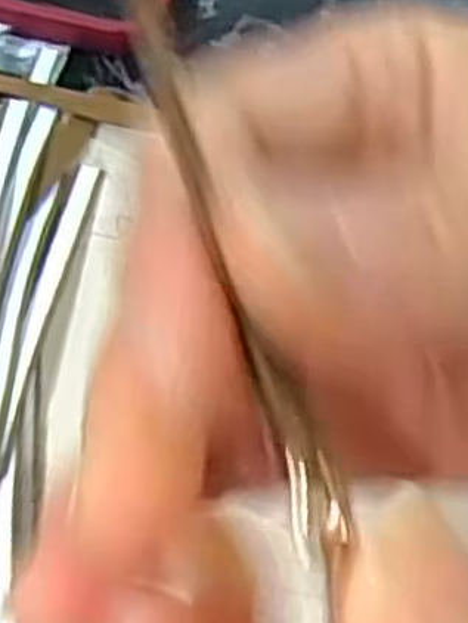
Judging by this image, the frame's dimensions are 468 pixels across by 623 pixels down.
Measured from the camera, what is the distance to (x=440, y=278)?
0.388ft

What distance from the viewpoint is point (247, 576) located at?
13.2 cm

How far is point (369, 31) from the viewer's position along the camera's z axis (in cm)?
14.8

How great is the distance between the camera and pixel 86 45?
0.355 meters

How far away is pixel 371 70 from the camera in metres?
0.145

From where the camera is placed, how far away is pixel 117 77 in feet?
1.167
